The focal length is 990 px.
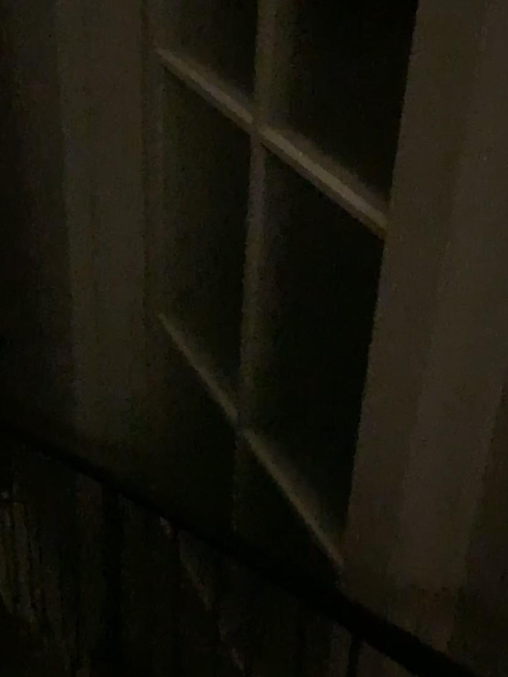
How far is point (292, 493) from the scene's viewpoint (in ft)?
7.91

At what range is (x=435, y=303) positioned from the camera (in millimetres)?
1484

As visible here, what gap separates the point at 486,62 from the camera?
1255 millimetres

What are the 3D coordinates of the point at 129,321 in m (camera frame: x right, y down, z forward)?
(-0.41, -0.06, 3.27)

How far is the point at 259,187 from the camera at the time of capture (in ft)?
7.52

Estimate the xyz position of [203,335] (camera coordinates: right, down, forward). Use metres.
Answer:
(-0.16, -0.01, 3.18)

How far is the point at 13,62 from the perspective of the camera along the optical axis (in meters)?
3.39

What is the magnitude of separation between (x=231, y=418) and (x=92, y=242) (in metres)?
0.78

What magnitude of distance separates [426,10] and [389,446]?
673mm

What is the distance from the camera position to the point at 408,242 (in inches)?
57.8

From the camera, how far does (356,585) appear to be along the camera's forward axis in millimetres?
1882

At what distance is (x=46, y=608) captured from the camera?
3247 mm

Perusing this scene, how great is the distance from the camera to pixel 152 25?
2743 mm

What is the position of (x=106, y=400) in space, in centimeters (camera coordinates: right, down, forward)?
(-52, 22, 348)
